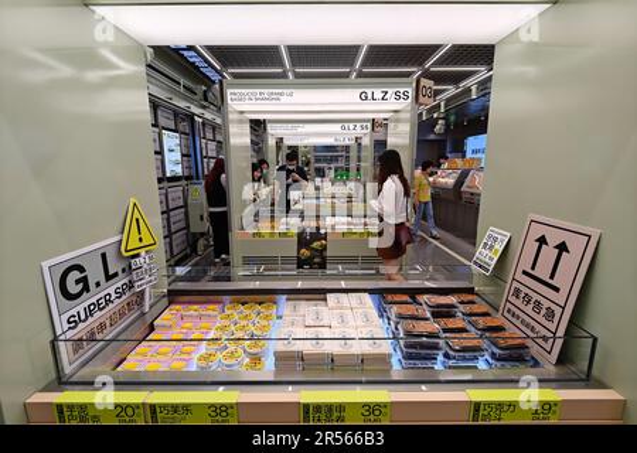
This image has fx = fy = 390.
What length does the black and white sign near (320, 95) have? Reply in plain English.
1.70 meters end to end.

